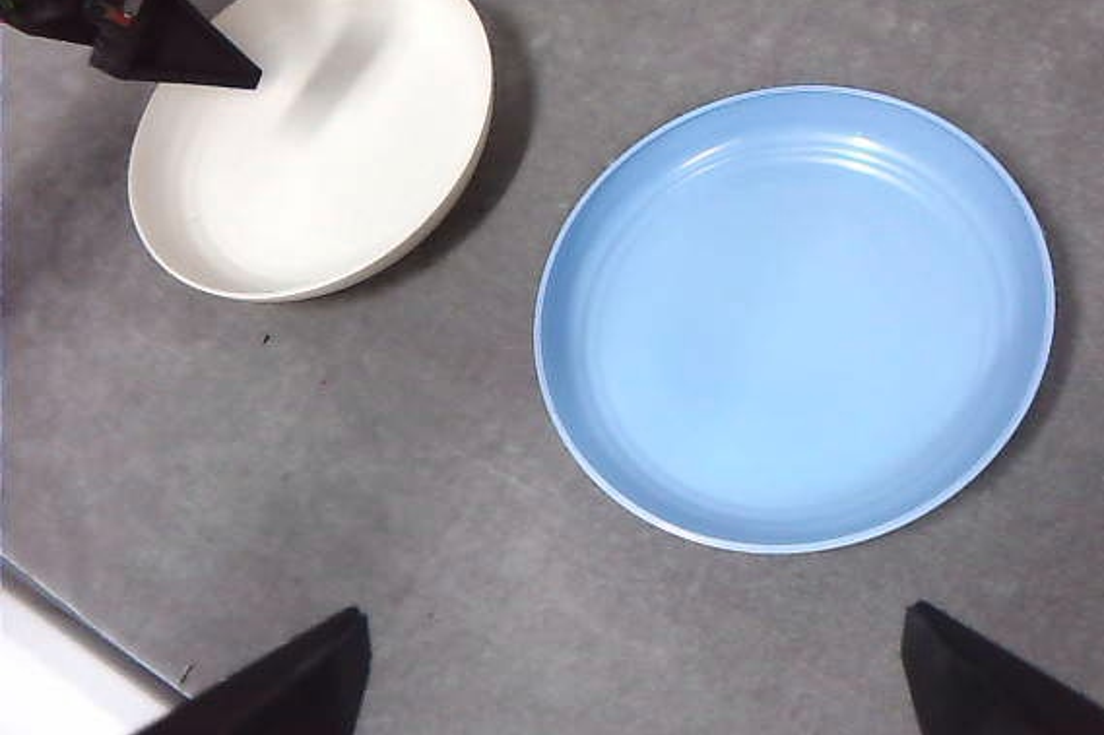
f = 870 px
> For a narrow frame that holds only half the photo, left or right, which half should go in so the part of the white plate at (286,189) is excluded?
right
> Which side should I shove the blue plate at (796,311) from, right or left, so it slides out of the frame across the closer side edge?
left
